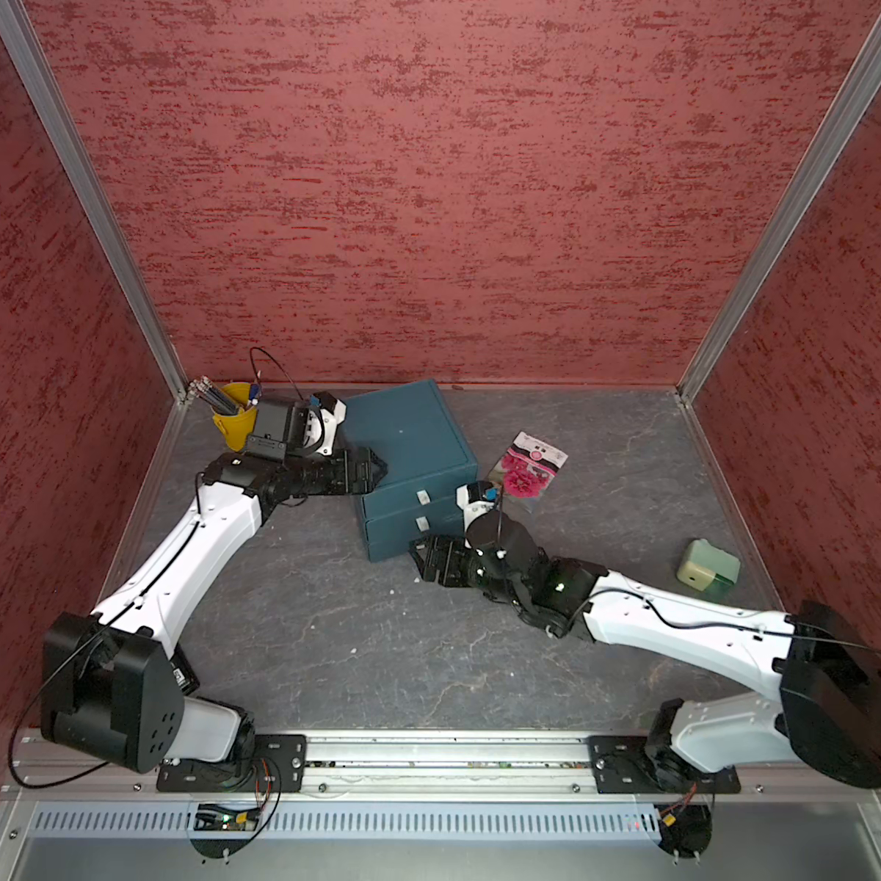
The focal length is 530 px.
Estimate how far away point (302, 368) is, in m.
1.238
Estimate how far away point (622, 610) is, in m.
0.542
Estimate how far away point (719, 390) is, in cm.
115.9
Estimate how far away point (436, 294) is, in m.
1.070
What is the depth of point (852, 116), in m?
0.803
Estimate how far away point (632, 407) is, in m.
1.203
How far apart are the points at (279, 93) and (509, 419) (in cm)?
73.6
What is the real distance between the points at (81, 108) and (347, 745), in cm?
104.7
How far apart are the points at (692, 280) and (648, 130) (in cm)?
33.5
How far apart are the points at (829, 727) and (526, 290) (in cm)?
84.5
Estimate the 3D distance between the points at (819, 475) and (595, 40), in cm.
75.6
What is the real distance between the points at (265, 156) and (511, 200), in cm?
41.9
